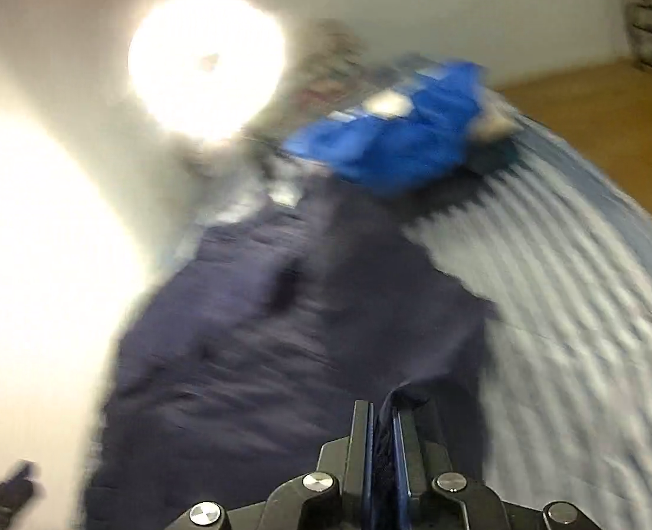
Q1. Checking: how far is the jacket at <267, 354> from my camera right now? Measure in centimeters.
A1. 41.8 centimeters, roughly.

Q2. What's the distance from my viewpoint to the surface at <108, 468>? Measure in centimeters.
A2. Estimated at 44.4 centimeters.

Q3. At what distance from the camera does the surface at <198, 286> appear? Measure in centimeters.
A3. It's about 64.4 centimeters away.

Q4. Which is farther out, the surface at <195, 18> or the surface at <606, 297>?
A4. The surface at <195, 18> is deeper.

